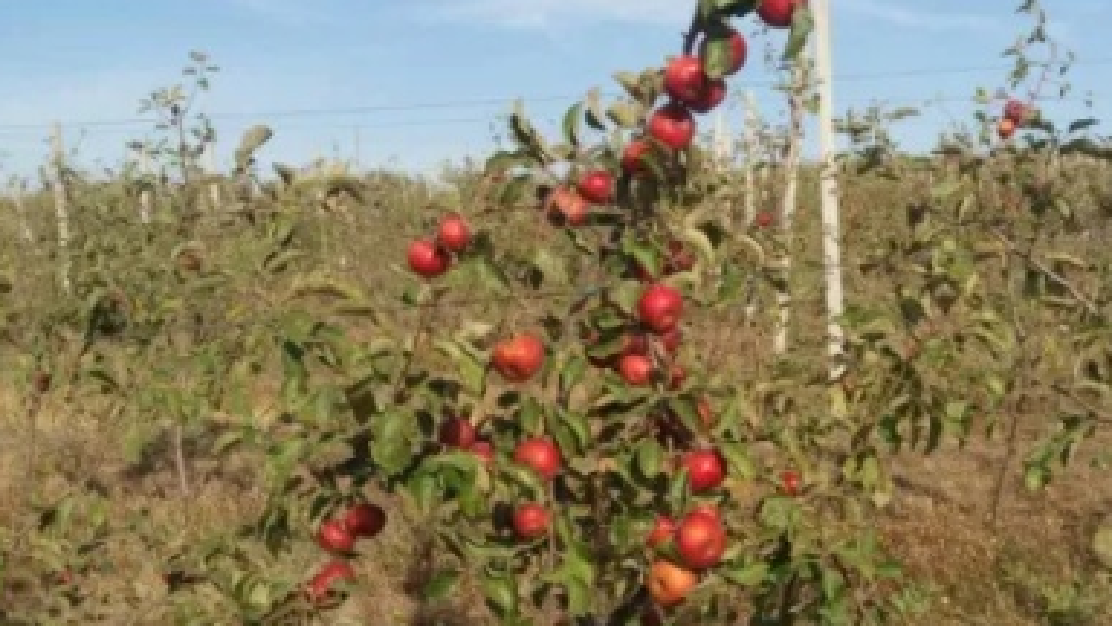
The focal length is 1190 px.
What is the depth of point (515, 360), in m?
1.827
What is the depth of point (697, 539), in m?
1.887
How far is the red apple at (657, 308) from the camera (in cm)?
185.5
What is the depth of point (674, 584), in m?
1.943
